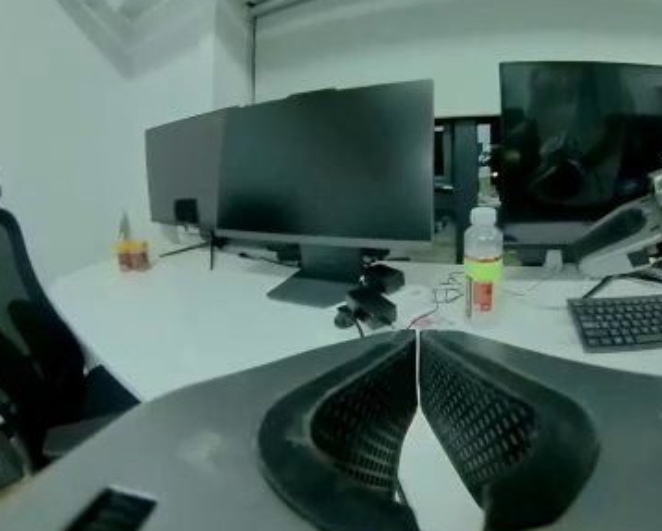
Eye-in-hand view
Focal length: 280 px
Query: Which of these is closer to the viewer: the spot at pixel (533, 113) or the spot at pixel (330, 63)?
Result: The spot at pixel (533, 113)
Query: From where this photo was taken, how far away is the spot at pixel (269, 259)?
Result: 874 millimetres
Query: how far between the spot at pixel (533, 113) and the spot at pixel (490, 326)
Result: 383 millimetres
